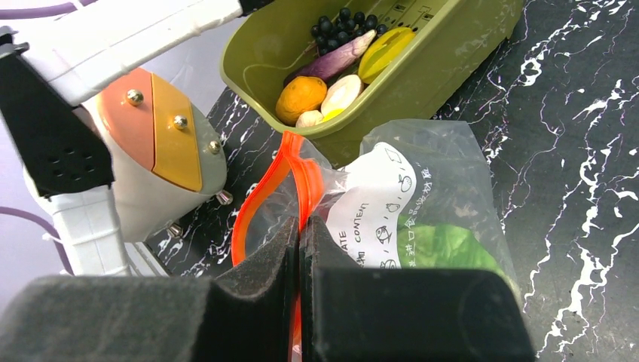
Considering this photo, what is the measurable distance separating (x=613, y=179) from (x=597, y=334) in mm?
154

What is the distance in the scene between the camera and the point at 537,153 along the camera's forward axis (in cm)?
37.5

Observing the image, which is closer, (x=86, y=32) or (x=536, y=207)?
(x=86, y=32)

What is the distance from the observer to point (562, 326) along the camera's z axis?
306mm

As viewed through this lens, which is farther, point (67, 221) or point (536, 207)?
point (536, 207)

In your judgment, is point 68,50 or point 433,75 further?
point 433,75

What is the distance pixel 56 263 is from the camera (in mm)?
674

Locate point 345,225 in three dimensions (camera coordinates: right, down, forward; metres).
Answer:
(0.012, 0.019, 0.151)

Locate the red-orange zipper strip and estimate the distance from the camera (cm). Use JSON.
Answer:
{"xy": [301, 176], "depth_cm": 13.4}

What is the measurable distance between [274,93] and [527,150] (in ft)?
1.221

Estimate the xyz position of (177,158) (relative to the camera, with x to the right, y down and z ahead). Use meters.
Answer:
(-0.208, -0.037, 0.475)

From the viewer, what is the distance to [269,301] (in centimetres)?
6.9

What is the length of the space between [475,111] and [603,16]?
7.23 inches

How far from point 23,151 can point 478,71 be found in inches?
20.31

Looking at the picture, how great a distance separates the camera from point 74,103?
276 millimetres

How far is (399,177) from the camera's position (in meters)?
0.164

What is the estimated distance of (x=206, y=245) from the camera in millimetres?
572

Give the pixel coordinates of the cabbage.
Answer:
(445, 253)

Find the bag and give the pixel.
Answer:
(422, 189)

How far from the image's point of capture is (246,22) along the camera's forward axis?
47.0cm
